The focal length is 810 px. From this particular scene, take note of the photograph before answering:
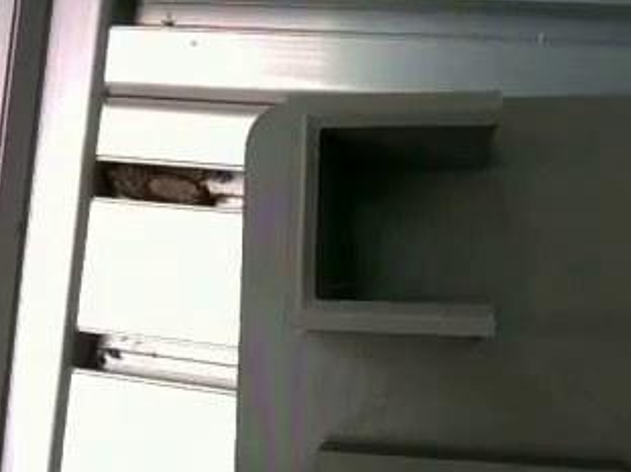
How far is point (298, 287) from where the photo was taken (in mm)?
153

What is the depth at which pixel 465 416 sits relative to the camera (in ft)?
0.560

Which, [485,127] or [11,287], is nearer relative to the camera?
[485,127]

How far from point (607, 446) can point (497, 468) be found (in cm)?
2.3

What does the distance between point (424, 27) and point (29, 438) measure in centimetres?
12.8

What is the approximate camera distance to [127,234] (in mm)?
182

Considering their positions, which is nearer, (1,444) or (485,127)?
(485,127)

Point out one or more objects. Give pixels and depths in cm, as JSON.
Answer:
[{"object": "ribbed aluminium table", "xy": [169, 448], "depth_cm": 17.6}]

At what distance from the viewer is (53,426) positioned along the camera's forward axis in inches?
7.03

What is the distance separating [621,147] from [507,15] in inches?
1.44

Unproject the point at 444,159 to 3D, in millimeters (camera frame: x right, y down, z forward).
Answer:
(26, -15, 170)

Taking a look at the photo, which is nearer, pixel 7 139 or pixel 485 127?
pixel 485 127

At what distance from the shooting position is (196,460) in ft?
0.574

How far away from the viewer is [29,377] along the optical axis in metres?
0.180

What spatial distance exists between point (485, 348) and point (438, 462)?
2.6 centimetres

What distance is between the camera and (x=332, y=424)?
17.2cm

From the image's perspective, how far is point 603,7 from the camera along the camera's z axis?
6.93 inches

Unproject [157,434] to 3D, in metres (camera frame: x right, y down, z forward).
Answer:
(-0.035, 0.045, 0.176)
